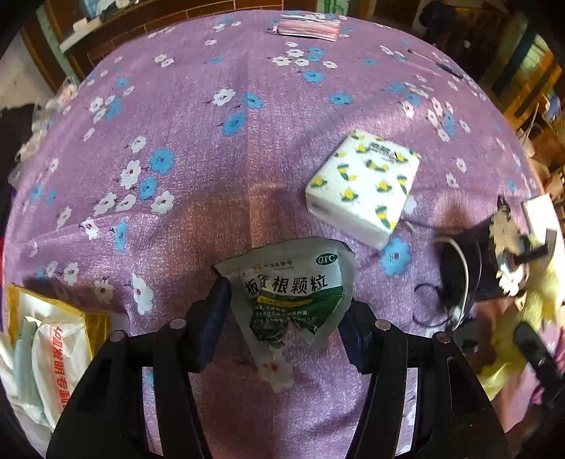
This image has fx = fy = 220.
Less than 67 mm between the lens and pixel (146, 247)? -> No.
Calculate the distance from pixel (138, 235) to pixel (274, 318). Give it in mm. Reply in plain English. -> Between pixel (138, 235) and pixel (274, 318), the distance is 105 mm.
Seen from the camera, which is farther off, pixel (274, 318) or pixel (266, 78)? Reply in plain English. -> When pixel (274, 318) and pixel (266, 78) are compared by camera distance, the farther is pixel (266, 78).
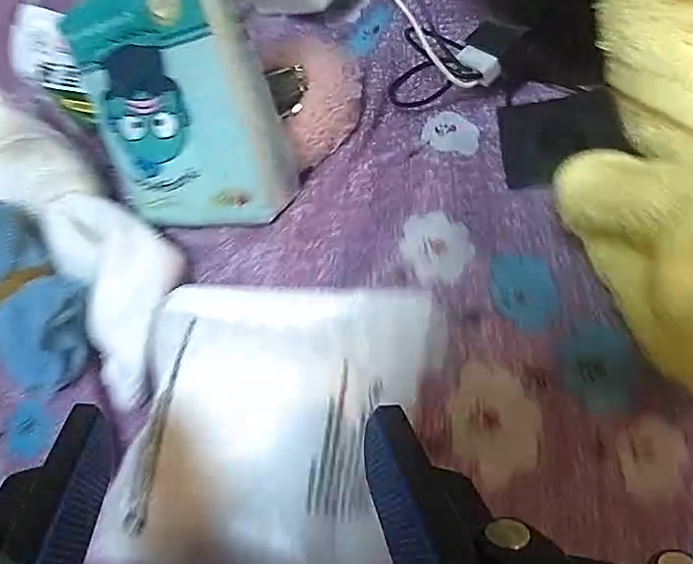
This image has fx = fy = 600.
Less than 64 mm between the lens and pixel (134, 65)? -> No.
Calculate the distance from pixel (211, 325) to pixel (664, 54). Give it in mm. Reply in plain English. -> Between pixel (211, 325) and pixel (664, 54), the distance is 128 mm.
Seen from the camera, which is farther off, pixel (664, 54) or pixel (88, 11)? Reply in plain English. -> When pixel (664, 54) and pixel (88, 11) are compared by camera distance, the farther is pixel (88, 11).
